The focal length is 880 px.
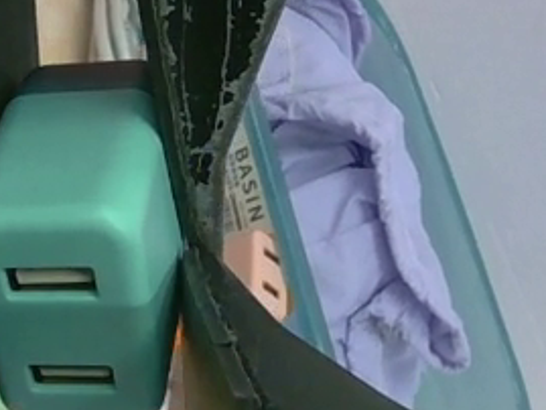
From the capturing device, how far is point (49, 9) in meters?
0.46

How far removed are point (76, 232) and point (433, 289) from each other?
0.43 m

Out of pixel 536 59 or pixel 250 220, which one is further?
pixel 536 59

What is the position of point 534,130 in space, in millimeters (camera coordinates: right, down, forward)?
(174, -52, 635)

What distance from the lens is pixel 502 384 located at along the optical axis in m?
0.60

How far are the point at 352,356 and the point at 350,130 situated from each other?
127 millimetres

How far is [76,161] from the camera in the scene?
0.12 m

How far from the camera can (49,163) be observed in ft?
0.39

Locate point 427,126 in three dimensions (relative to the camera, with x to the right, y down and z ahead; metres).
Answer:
(0.107, -0.057, 0.656)

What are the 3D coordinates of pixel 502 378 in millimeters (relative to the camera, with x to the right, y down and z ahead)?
(142, 109, 599)

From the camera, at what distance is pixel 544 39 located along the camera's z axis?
623mm

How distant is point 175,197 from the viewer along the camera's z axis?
0.14 meters

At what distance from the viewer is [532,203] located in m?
0.64

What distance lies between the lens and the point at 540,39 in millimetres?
624

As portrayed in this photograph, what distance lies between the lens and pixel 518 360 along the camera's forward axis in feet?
2.16

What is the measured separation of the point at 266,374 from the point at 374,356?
44.3cm

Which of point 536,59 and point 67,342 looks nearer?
point 67,342

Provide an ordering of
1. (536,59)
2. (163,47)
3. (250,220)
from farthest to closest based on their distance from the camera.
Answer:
(536,59) > (250,220) > (163,47)

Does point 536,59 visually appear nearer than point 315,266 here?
No

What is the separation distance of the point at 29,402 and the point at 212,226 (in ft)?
0.13

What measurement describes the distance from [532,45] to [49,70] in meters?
0.53

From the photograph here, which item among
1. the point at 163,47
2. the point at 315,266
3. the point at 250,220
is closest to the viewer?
the point at 163,47
